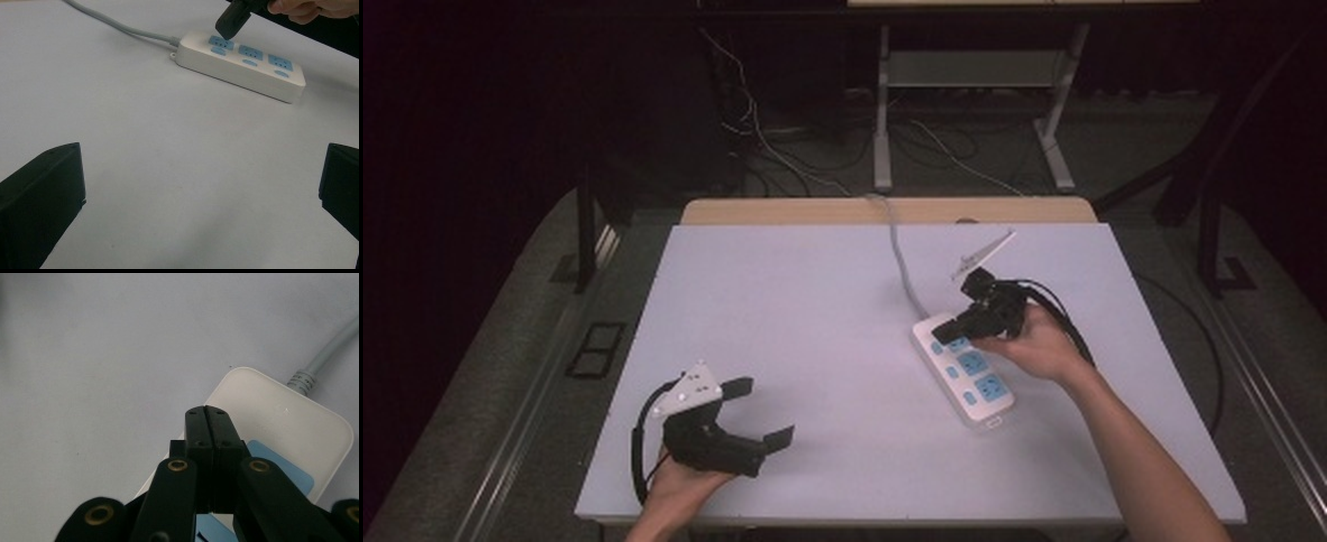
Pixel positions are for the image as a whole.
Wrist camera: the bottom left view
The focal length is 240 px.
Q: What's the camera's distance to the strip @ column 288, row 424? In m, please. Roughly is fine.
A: 0.12
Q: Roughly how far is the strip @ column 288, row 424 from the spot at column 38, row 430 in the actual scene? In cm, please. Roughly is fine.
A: 18
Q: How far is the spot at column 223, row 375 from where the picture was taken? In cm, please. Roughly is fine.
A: 17
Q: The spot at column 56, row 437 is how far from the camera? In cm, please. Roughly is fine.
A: 19
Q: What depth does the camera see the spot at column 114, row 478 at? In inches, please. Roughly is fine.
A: 6
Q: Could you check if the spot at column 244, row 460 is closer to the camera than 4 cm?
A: no
